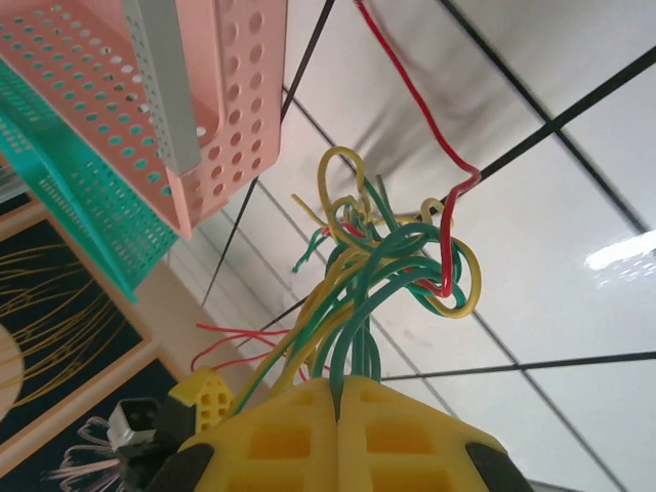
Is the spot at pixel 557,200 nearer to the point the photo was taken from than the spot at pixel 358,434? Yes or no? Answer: no
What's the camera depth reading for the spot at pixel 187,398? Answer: I'd say 34.3 cm.
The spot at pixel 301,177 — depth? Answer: Approximately 26.9 cm.
